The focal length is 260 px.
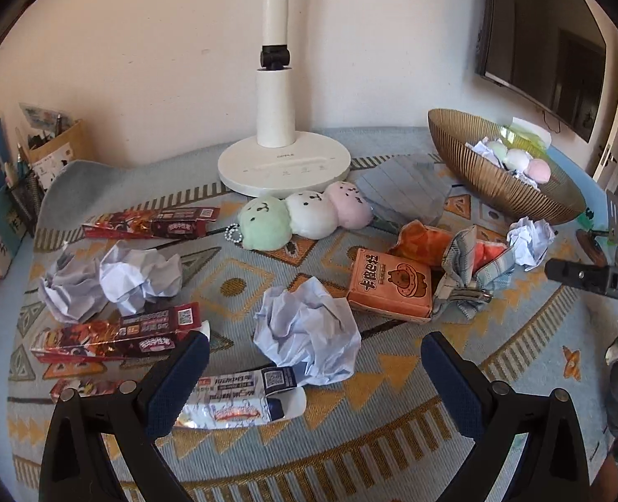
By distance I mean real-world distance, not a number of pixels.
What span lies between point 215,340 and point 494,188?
28.6cm

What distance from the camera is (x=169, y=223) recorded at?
202 millimetres

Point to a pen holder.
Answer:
(22,190)

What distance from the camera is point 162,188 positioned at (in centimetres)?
26.7

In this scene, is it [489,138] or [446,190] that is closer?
[446,190]

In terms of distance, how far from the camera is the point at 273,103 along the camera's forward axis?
258 millimetres

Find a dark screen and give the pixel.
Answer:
(544, 46)

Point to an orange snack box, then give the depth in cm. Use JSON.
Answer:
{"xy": [393, 284], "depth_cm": 15.6}

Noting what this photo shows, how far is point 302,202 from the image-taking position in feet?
0.641

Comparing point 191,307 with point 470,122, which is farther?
point 470,122

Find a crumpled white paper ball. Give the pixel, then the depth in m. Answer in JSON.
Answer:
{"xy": [310, 335], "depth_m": 0.110}

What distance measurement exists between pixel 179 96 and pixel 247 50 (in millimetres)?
112

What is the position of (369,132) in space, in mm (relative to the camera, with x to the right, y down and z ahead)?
(101, -199, 385)

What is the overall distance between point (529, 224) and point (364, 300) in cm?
19.4

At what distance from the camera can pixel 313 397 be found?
125 mm

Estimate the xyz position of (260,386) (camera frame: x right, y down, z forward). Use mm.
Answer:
(-25, 68, 115)

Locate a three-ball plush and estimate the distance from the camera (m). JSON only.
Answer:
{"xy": [304, 217], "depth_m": 0.191}

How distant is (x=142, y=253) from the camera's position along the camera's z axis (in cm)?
14.5

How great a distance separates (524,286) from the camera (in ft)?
0.585

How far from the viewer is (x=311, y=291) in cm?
12.8

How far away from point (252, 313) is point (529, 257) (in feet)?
0.822

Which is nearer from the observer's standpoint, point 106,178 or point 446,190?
point 446,190
